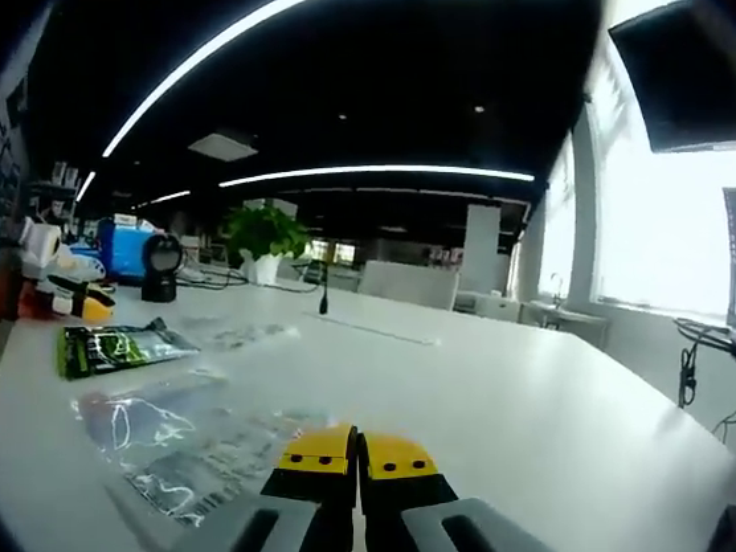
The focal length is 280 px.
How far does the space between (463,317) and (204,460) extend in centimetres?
87.5

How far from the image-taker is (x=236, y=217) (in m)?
0.954

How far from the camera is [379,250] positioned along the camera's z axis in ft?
17.129

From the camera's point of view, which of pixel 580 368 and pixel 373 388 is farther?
pixel 580 368

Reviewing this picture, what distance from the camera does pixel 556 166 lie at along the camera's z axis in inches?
116.44

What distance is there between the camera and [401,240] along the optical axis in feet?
17.226

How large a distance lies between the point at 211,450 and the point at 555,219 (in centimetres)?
393.6

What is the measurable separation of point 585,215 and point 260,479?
102.11 inches

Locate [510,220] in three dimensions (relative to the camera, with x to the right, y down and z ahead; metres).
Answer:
(2.824, -1.144, 5.021)

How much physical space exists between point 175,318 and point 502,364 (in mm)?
530

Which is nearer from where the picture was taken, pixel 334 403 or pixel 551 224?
pixel 334 403

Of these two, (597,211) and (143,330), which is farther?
(597,211)

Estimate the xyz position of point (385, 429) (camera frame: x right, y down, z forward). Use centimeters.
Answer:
(1.4, 11.6, 19.0)

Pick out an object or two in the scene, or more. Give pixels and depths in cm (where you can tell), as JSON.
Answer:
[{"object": "scanner", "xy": [164, 266], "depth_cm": 45.1}, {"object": "green foil packet", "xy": [115, 348]}, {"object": "clear plastic sheet packet", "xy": [189, 436]}]

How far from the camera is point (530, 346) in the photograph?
1.787 feet

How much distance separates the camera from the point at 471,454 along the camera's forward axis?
160 millimetres

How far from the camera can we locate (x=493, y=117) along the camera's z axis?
260.0 cm

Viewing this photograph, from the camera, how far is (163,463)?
0.096 metres
